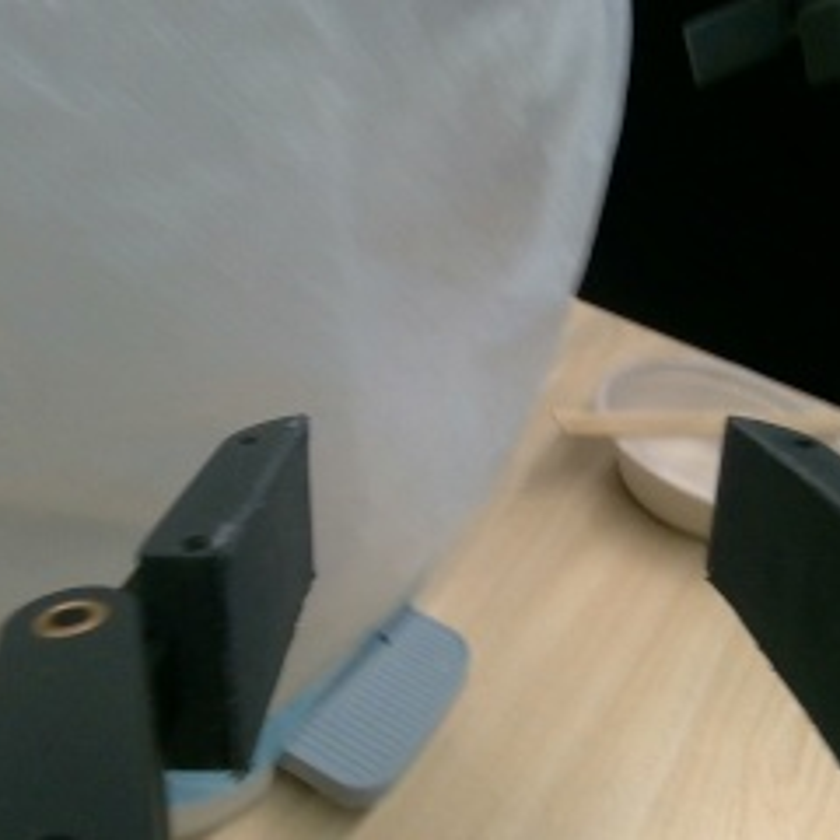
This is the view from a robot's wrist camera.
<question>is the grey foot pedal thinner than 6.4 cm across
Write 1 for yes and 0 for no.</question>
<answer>1</answer>
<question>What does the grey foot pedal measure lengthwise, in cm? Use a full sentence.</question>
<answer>The overall length of the grey foot pedal works out to 6.8 cm.</answer>
